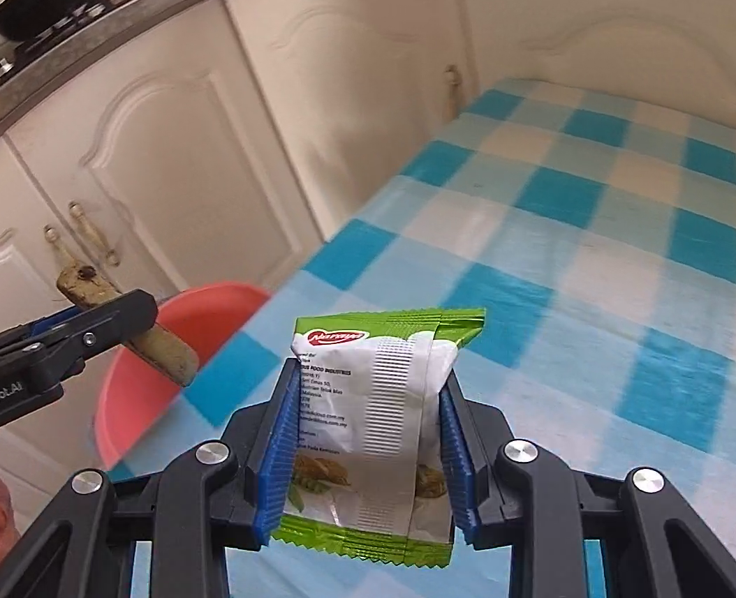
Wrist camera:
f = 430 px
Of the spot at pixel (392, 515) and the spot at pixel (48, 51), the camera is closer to the spot at pixel (392, 515).
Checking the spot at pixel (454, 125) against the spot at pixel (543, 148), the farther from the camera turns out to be the spot at pixel (454, 125).
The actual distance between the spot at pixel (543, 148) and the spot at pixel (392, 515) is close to 12.2in.
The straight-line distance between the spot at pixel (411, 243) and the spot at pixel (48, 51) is 21.2in.
